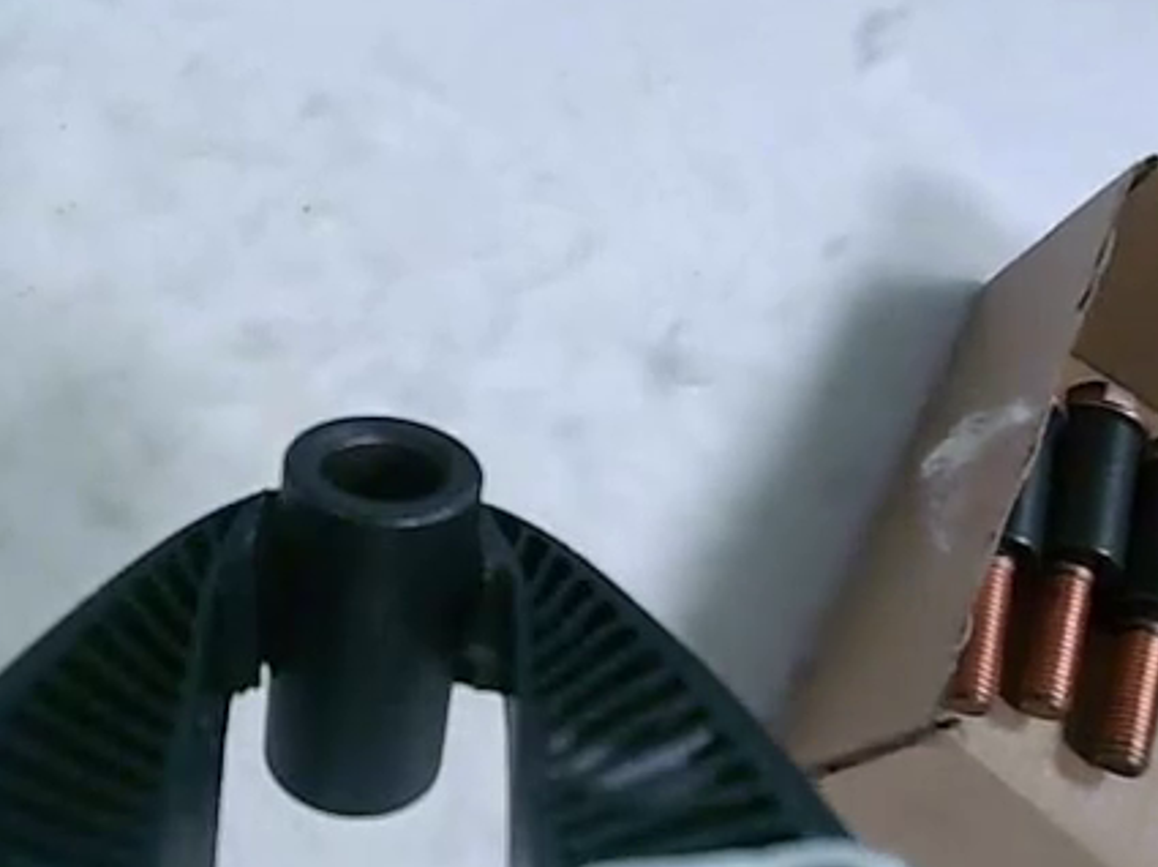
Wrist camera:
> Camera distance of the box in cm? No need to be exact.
20 cm
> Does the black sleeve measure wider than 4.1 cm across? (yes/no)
No
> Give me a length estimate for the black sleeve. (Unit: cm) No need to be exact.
4 cm
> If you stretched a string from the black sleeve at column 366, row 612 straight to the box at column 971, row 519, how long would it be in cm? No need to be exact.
13 cm
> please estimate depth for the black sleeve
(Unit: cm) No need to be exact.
12 cm
